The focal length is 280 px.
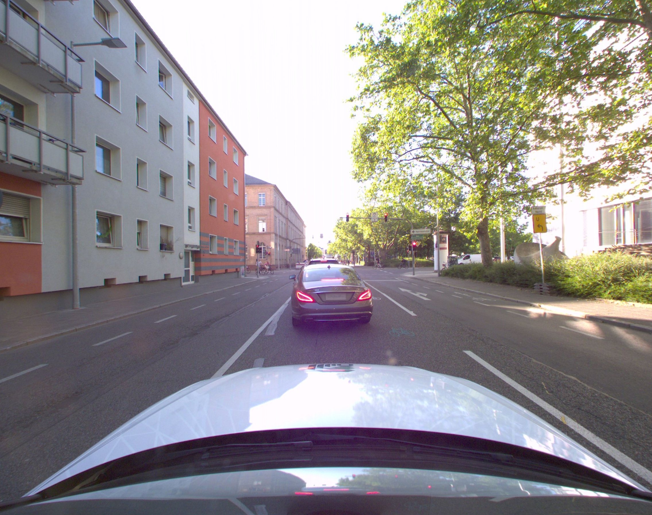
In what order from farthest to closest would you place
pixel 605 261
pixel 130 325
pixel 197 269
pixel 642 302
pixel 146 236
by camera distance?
pixel 197 269
pixel 146 236
pixel 605 261
pixel 642 302
pixel 130 325

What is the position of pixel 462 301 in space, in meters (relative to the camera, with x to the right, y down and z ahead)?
(4.96, 1.59, 10.14)

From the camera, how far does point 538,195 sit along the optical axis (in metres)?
16.7

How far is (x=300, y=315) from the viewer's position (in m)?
5.73

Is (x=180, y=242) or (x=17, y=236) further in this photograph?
(x=180, y=242)

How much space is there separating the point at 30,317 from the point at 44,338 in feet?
9.24

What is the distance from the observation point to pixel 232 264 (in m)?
24.1

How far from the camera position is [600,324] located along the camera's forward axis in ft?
21.3

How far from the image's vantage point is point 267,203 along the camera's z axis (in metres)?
44.7

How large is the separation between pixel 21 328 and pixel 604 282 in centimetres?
1646

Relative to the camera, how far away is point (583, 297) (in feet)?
31.5

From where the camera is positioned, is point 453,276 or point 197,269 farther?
point 453,276

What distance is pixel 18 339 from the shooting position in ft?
19.3

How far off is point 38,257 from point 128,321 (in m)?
3.39

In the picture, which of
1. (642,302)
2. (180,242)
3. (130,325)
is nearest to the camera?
(130,325)

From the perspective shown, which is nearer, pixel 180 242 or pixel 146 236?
pixel 146 236

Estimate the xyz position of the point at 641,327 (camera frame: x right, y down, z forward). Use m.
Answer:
(6.92, 1.51, 6.11)

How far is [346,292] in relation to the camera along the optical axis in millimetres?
5811

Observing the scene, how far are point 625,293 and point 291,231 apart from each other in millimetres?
57726

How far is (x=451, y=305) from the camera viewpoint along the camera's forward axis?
9.30 meters

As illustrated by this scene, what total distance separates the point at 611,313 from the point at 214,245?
69.0 ft

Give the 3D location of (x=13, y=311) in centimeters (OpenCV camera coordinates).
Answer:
(-855, 147, 765)

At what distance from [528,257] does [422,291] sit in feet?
18.1
